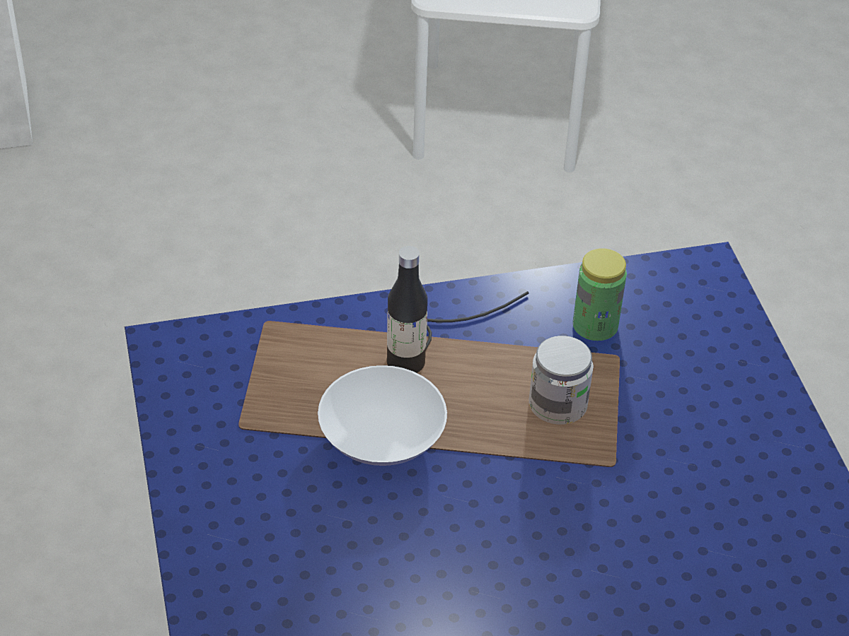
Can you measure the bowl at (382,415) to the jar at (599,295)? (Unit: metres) 0.38
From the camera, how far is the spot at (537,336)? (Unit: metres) 2.65
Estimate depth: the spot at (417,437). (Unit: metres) 2.48
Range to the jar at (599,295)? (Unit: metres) 2.57
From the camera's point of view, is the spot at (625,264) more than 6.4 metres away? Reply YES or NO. NO
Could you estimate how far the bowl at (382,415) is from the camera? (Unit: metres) 2.51
